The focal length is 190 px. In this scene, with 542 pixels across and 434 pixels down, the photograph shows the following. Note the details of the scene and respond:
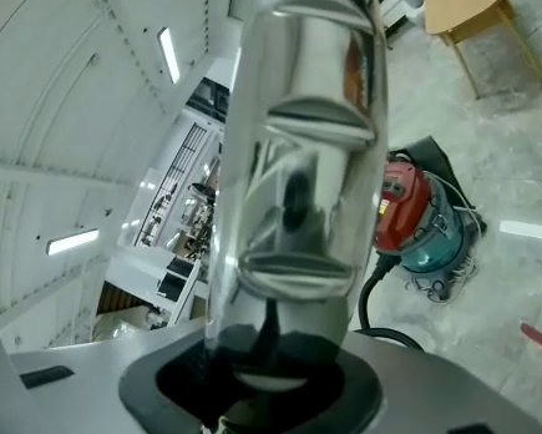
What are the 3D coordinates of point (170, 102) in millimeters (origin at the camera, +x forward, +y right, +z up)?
(3481, -2178, 2580)

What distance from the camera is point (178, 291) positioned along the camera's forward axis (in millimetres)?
3598

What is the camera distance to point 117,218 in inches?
138.23

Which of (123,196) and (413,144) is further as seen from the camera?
(123,196)

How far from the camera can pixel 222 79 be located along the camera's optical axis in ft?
14.429

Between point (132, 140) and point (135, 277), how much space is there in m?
3.389

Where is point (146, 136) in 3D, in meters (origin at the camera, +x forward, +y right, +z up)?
(3.313, -2.588, 1.743)

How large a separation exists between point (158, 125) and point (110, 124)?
1624mm

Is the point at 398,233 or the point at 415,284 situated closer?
the point at 398,233

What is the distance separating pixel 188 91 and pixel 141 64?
2140mm

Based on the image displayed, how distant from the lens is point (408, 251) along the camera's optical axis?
520mm

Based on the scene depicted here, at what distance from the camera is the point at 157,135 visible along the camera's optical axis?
3728 mm

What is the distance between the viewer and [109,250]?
11.743 ft

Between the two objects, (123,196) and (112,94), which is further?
(123,196)

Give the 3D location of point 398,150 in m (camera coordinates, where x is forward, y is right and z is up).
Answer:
(0.636, 0.484, 0.253)

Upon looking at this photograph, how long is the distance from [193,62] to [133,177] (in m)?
2.932

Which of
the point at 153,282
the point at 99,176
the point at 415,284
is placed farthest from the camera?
the point at 153,282

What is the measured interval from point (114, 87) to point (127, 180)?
2.138m

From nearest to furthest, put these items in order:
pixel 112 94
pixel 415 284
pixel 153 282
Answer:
1. pixel 415 284
2. pixel 112 94
3. pixel 153 282

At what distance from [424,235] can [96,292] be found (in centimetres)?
595.8

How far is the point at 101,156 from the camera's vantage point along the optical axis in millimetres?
2249

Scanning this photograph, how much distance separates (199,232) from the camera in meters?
5.464

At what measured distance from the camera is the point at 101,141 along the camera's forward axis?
2.089 meters
